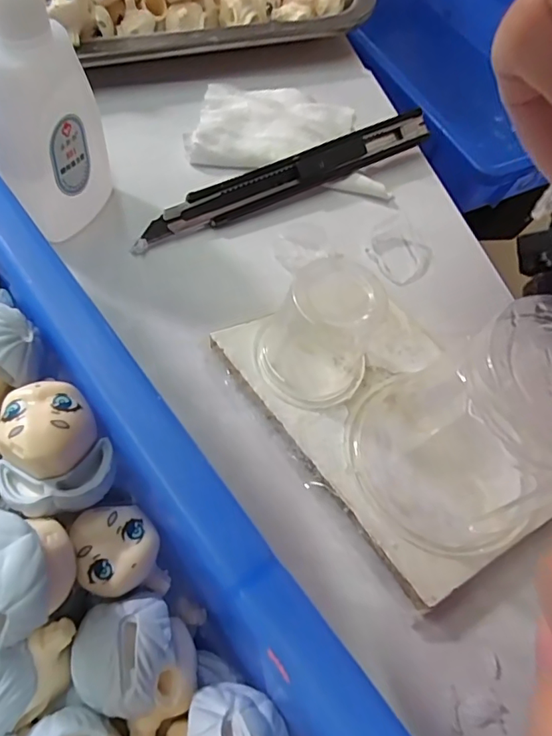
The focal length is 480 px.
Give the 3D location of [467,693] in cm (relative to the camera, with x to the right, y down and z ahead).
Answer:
(5.3, 9.2, 14.0)

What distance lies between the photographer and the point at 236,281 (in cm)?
19.6

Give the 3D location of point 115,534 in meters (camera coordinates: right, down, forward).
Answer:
(-0.034, 0.035, 0.096)

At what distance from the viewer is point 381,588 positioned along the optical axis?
0.491ft

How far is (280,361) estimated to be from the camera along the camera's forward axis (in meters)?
0.170

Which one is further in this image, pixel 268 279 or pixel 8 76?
pixel 268 279

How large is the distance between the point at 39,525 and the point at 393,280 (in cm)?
16.9

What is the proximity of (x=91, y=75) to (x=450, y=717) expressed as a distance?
288 millimetres

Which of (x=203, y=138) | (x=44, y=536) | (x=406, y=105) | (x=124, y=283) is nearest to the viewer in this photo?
(x=44, y=536)

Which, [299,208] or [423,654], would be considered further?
[299,208]

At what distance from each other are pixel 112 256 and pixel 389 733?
17.4cm

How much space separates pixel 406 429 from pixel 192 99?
192 millimetres

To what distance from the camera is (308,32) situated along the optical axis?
265 mm

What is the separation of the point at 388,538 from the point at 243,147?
0.572 ft

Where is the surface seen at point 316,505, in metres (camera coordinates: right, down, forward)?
(0.012, 0.045, 0.159)

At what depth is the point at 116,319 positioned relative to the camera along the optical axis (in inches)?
6.90

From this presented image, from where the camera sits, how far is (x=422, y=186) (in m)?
0.245

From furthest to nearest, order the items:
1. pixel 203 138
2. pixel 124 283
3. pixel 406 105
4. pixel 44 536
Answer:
pixel 406 105
pixel 203 138
pixel 124 283
pixel 44 536

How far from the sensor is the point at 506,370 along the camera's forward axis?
11.1 centimetres

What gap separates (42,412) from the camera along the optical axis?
0.091 metres

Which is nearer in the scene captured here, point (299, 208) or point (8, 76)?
point (8, 76)

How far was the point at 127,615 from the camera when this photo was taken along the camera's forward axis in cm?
9.1

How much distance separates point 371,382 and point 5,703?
13.6cm
